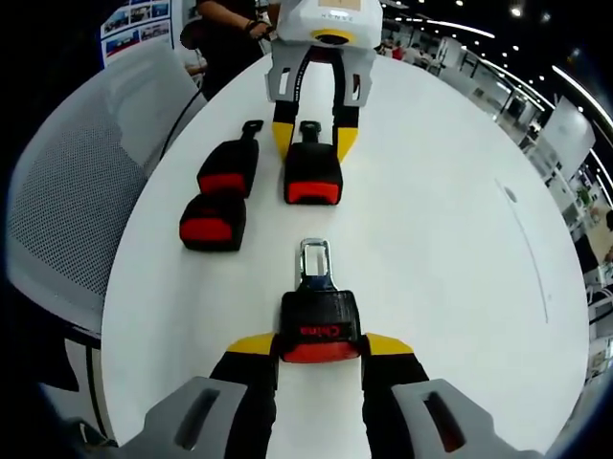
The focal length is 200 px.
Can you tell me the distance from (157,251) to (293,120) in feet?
0.61

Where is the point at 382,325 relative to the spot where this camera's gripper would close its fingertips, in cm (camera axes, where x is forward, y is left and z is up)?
(1.5, -5.0, -0.7)

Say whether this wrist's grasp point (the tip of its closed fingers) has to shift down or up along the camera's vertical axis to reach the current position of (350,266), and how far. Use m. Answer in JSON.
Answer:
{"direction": "up", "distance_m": 0.037}

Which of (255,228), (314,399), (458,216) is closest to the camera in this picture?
(314,399)

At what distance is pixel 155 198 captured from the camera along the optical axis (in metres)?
0.18

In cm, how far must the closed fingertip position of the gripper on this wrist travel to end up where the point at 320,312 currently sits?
1.6

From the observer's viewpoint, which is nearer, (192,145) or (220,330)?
(220,330)

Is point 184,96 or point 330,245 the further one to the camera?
point 184,96

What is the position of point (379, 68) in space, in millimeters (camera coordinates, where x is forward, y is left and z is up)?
(615, -287, 727)

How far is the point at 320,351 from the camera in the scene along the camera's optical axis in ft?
0.36

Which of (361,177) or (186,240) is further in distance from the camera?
(361,177)

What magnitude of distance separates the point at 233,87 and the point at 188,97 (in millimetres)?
130

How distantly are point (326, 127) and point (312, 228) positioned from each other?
17.7 centimetres

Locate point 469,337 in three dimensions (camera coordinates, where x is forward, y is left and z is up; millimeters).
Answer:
(134, -151, -97)

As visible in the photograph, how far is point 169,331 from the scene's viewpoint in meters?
0.12

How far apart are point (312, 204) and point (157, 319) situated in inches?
6.93

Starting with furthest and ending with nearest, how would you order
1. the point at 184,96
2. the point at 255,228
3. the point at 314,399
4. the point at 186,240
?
1. the point at 184,96
2. the point at 255,228
3. the point at 186,240
4. the point at 314,399

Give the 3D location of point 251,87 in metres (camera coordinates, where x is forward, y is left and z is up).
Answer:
(0.357, 0.141, 0.342)

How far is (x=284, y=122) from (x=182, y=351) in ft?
0.74

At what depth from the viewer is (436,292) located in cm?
15.6

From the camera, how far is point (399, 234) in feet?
0.60

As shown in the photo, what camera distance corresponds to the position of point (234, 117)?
274 millimetres

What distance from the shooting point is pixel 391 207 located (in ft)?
0.65

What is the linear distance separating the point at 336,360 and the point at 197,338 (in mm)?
104

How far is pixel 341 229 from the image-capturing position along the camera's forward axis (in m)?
0.18

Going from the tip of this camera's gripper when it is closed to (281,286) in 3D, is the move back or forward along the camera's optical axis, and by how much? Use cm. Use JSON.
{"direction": "forward", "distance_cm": 2.5}

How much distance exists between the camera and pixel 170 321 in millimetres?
125
